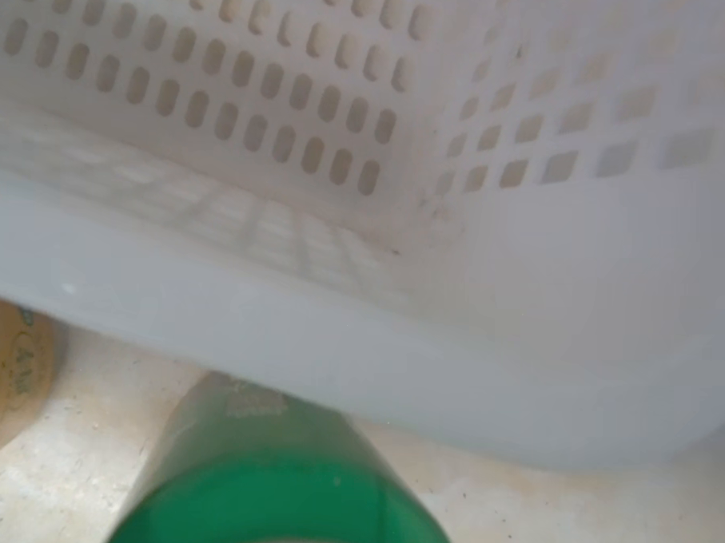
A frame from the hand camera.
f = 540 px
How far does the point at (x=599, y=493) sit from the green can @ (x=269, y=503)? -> The distance is about 16.1 centimeters.
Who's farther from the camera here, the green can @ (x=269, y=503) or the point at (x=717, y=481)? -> The farther one is the point at (x=717, y=481).
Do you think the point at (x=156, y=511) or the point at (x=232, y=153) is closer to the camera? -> The point at (x=156, y=511) is in front.
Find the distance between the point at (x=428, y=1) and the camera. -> I'd say 17.6 centimeters.
